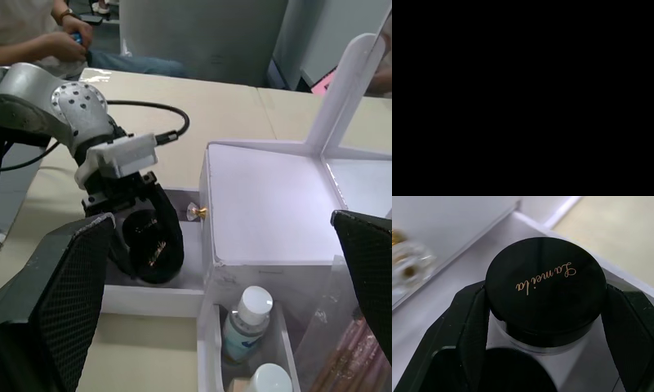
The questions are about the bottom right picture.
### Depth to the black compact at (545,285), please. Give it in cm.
8.0cm

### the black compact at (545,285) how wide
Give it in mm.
47mm

